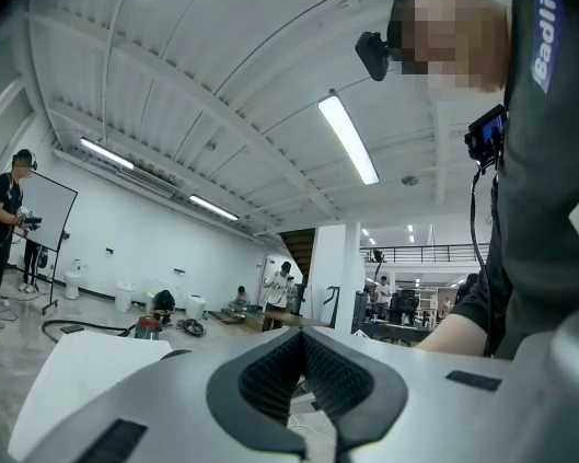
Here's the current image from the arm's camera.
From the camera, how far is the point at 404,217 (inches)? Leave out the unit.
98.0

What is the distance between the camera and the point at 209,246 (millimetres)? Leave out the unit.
4650

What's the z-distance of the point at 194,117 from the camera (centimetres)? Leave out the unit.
183.3

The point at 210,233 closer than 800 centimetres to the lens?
Yes.

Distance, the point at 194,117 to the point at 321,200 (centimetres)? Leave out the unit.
239.3

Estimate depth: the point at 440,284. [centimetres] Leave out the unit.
435.7

